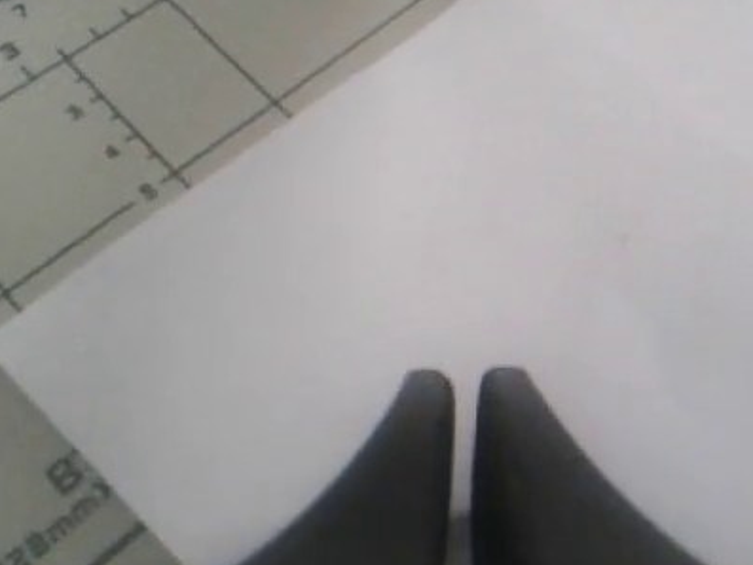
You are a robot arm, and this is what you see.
- For alignment with the paper located at (539, 211), how much vertical motion in the tool frame does the gripper need in meters?
= up: 0.020
- How far is the paper located at (539, 211) in front of your fingers, counting only the direction they point in meters? Leave out the unit.
= 0.045
- Could you tell me how far to the left or right the paper located at (539, 211) is from the fingers in meters?
= right: 0.009
